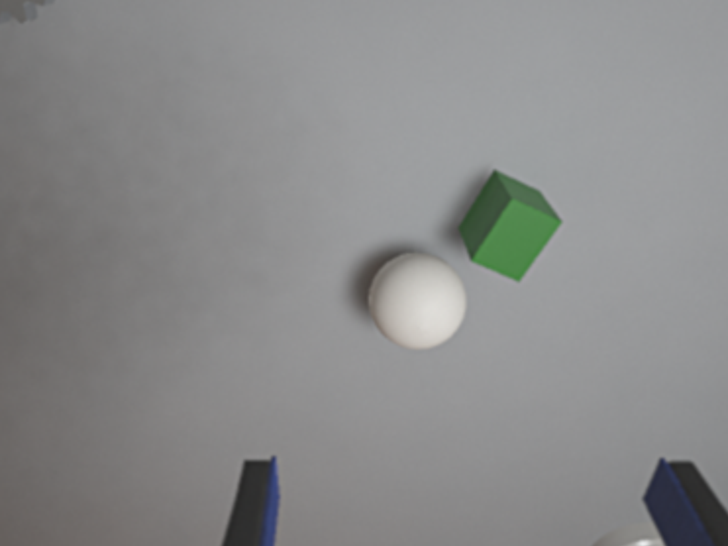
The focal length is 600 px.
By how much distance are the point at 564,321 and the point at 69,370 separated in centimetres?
34.8

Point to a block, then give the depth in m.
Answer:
[507,226], 0.320 m

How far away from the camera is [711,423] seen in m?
0.456

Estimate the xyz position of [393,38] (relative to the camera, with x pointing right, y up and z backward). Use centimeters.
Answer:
(1.5, 12.2, -31.4)

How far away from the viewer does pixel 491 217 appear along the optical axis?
1.075ft

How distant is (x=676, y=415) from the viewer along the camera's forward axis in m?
0.451

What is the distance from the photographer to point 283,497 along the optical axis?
48.8 centimetres

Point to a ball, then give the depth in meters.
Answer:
(416,301), 0.331 meters

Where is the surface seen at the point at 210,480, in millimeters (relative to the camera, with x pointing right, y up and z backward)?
(-125, -169, -475)

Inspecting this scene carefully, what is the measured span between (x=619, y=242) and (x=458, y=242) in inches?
3.94

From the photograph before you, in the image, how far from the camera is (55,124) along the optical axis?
0.331 meters

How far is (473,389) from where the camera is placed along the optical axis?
434 mm

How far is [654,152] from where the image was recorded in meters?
0.349

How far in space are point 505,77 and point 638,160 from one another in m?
0.095

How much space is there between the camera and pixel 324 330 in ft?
1.329

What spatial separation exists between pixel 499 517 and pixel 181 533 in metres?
0.276
